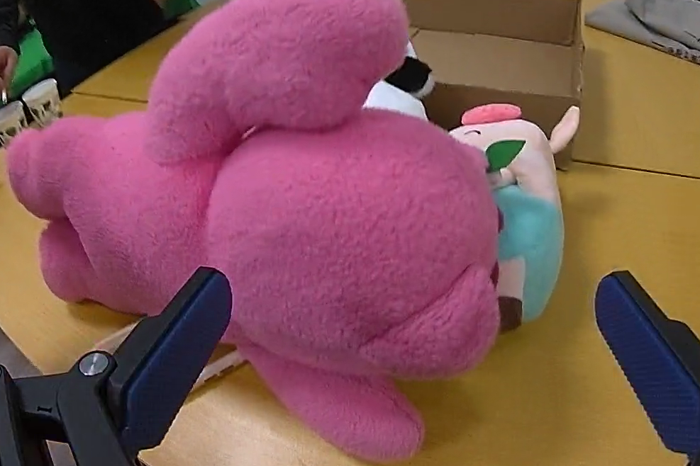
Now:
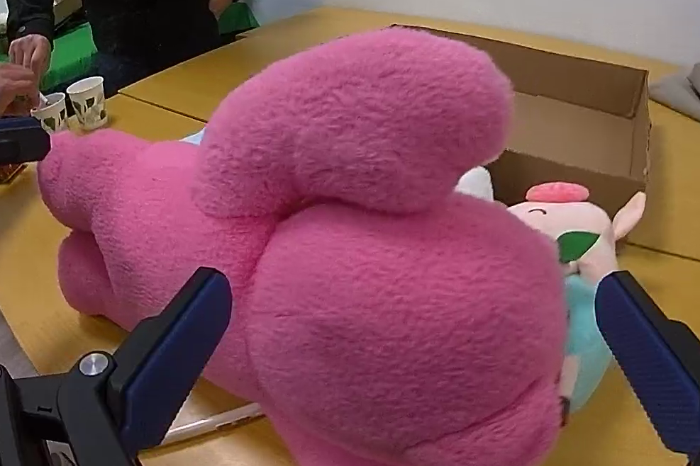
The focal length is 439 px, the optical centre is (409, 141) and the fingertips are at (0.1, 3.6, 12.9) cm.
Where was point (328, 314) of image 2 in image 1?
[269, 225]
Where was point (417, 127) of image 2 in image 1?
[321, 48]
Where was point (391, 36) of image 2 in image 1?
out of view
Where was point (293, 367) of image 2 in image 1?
[249, 286]
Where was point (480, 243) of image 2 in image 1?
[393, 144]
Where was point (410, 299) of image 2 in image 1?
[335, 199]
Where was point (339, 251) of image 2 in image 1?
[273, 168]
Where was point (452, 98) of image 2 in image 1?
[348, 19]
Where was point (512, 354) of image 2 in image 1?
[435, 241]
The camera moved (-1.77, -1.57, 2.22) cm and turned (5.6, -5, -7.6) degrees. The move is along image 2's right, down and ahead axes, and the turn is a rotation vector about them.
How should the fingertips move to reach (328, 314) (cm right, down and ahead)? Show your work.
In image 1: (269, 225)
Lens distortion: too large to triangulate
Estimated depth ≈ 13.4 cm
Right of the camera ≈ -2.7 cm
Down from the camera ≈ 5.6 cm
From the fingertips = (right, down, depth) - fingertips = (-2.7, 5.6, 13.4) - (0.1, 3.6, 12.9) = (-2.8, 2.0, 0.5) cm
Between the fingers? no
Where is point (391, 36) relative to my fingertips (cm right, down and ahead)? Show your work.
In image 1: out of view, so can't triangulate
Estimated depth ≈ 14.7 cm
Right of the camera = (x - centre x) * depth / focal length = (391 - 409) * 14.7 / 439 = -0.6 cm
Down from the camera = (y - centre y) * depth / focal length = (36 - 141) * 14.7 / 439 = -3.5 cm
From the fingertips = (right, down, depth) - fingertips = (-0.6, -3.5, 14.7) - (0.1, 3.6, 12.9) = (-0.7, -7.1, 1.8) cm
Between the fingers? no
